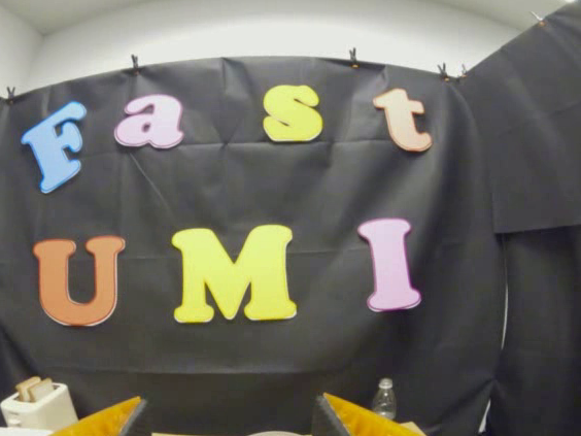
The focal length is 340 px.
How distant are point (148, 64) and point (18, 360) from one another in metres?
1.377

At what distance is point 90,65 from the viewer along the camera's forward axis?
1.100 m

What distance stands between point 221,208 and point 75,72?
981 mm

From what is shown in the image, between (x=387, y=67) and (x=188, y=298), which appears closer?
(x=188, y=298)

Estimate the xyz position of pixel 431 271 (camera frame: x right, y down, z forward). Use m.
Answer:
(0.478, 0.180, 1.026)

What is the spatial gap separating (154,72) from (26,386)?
129.5 cm

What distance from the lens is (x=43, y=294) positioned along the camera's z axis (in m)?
0.784

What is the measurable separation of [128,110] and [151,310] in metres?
0.804

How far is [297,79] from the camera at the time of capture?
4.011 ft

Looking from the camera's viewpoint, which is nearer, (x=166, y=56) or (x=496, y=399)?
(x=496, y=399)

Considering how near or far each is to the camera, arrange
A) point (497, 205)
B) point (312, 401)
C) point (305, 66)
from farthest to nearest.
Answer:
point (305, 66), point (497, 205), point (312, 401)

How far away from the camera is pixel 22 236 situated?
30.51 inches

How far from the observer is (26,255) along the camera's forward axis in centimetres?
77.8

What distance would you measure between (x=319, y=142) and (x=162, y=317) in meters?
0.842

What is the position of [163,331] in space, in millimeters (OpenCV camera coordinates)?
(-369, 373, 861)

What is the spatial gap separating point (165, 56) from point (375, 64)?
2.985 ft

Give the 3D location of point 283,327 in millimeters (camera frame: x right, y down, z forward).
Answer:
(-13, 360, 919)

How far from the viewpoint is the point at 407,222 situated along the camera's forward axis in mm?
1074

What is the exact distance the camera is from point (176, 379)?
0.817 metres

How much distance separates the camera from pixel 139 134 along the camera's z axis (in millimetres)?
1021

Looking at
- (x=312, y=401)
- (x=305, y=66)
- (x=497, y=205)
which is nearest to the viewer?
(x=312, y=401)

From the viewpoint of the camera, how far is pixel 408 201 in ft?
3.623
